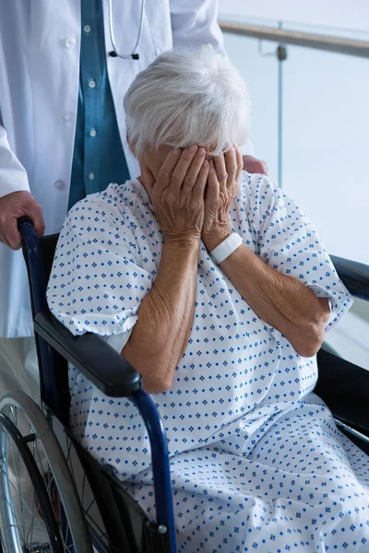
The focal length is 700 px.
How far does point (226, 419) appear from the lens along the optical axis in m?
1.43

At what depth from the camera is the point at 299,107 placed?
10.6ft

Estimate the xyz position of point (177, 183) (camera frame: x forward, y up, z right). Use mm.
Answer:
(1431, 189, -14)

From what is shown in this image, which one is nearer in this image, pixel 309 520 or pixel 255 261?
pixel 309 520

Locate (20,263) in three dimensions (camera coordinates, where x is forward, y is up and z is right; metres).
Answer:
(1.84, 0.04, -0.43)

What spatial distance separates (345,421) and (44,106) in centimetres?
106

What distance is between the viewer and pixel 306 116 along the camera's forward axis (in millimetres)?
3227

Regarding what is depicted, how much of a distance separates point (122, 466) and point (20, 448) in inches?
9.1

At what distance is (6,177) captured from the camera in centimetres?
160

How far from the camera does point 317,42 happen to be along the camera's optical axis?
269 centimetres

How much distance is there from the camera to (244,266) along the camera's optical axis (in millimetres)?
1502

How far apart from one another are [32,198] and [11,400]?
1.49 feet

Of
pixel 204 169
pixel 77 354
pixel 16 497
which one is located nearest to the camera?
pixel 77 354

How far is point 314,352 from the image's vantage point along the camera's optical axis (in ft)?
4.98

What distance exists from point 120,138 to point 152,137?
1.35 ft

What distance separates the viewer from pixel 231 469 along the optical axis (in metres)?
1.41

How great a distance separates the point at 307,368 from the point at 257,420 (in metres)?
0.17

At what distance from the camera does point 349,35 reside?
8.55 ft

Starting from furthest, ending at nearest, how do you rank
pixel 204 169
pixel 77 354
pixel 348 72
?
pixel 348 72
pixel 204 169
pixel 77 354

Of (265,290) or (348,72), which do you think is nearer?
(265,290)

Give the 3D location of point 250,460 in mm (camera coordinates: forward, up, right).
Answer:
(1423, -373, 134)

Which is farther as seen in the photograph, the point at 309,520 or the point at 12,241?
the point at 12,241

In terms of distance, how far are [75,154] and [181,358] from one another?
69 centimetres
